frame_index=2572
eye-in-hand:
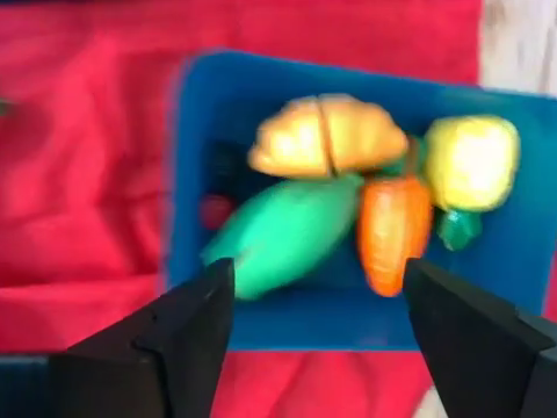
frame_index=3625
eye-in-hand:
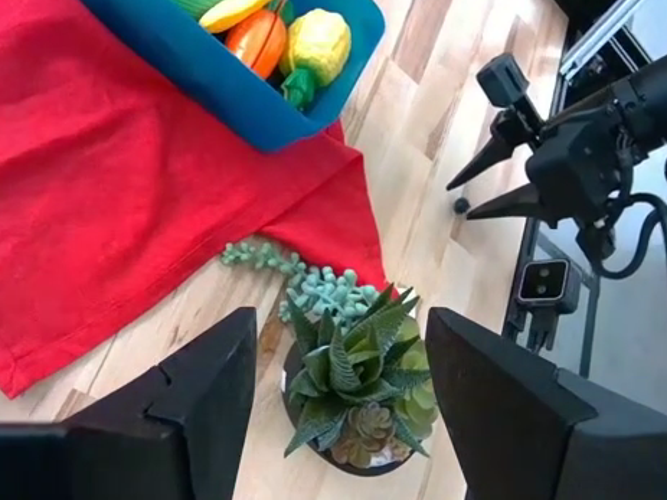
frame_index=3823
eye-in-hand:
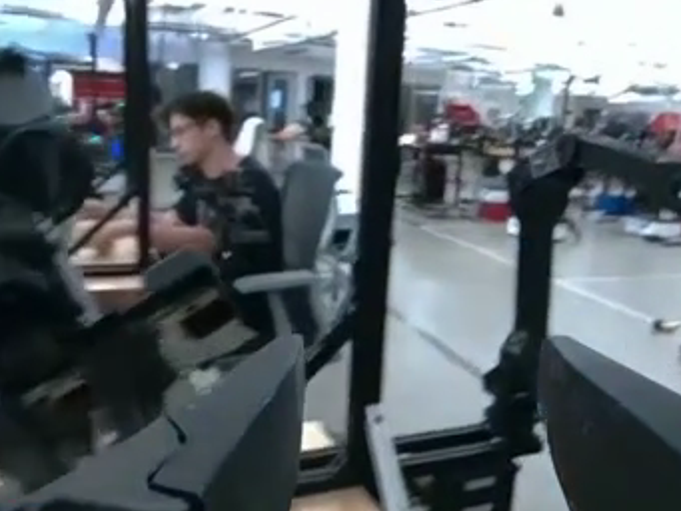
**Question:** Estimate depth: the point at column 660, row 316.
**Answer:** Roughly 465.8 centimeters.

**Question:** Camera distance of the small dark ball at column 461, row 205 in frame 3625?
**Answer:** About 45.7 centimeters.

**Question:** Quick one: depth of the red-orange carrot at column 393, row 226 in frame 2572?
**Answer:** Approximately 18.8 centimeters.

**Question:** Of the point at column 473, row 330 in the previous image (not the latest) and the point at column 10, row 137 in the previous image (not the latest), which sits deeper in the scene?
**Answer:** The point at column 10, row 137 in the previous image (not the latest) sits farther back.

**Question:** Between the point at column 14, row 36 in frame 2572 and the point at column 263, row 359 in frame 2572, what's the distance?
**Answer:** Around 22.7 centimeters, point to point.

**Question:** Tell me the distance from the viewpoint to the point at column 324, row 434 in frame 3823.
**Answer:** Somewhere near 95.2 centimeters.

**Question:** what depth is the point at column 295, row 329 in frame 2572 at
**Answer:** Roughly 18.7 centimeters from the viewpoint.

